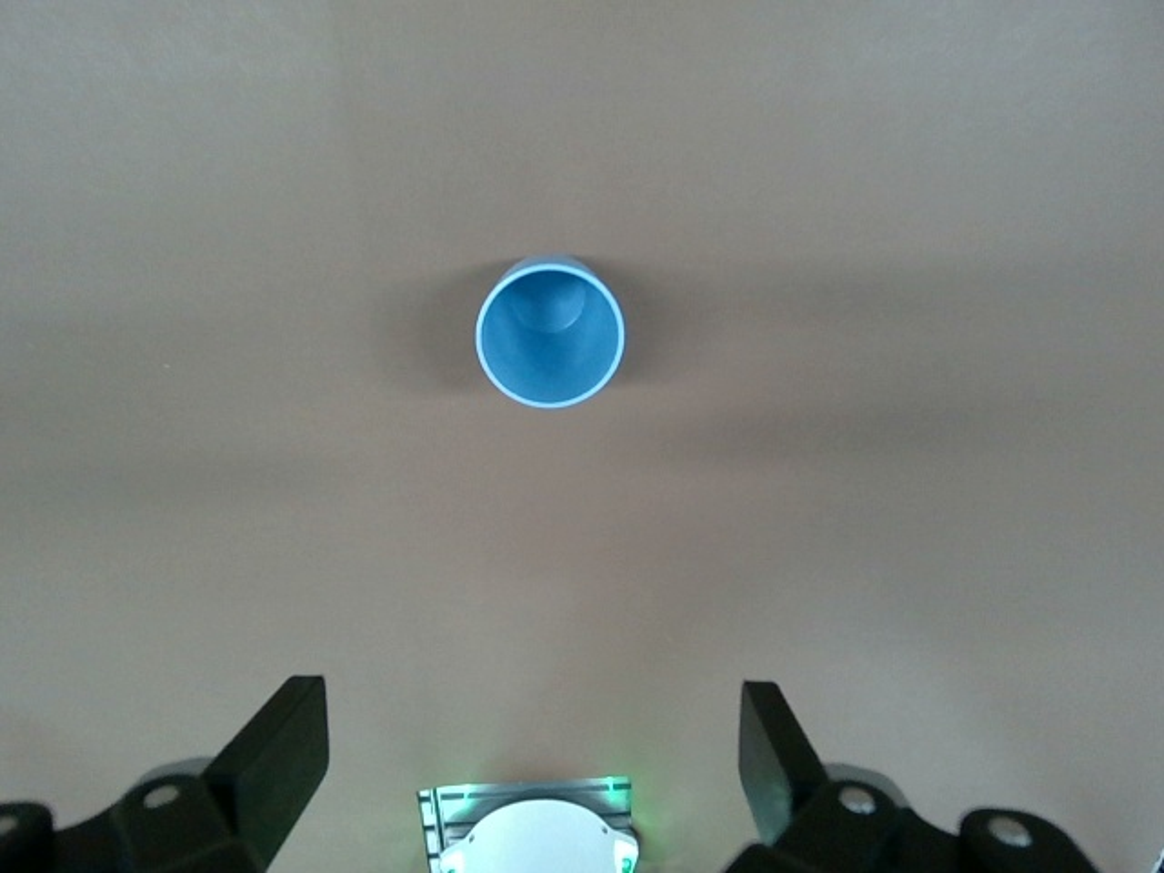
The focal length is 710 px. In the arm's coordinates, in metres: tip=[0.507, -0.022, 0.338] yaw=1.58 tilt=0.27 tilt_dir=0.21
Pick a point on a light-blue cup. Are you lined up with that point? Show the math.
Light-blue cup: pixel (551, 331)
Going straight down, the gripper lands at: (538, 359)
Offset right in the image ≈ 0.010 m
Offset up in the image ≈ 0.007 m
Image right, in the arm's axes = (cos(yaw), sin(yaw)) = (cos(1.58), sin(1.58)) = (-0.009, 1.000)
Image up, in the arm's axes = (-sin(yaw), cos(yaw)) = (-1.000, -0.009)
Move = offset right × image right + offset up × image up = 0.010 × (-0.009, 1.000) + 0.007 × (-1.000, -0.009) = (-0.007, 0.010) m
Goal = tip + move = (0.507, -0.022) + (-0.007, 0.010) = (0.500, -0.012) m
Distance to move = √((-0.007)² + 0.010²) = 0.012 m
Lined up (within 0.02 m)? 0.012 < 0.02, so yes
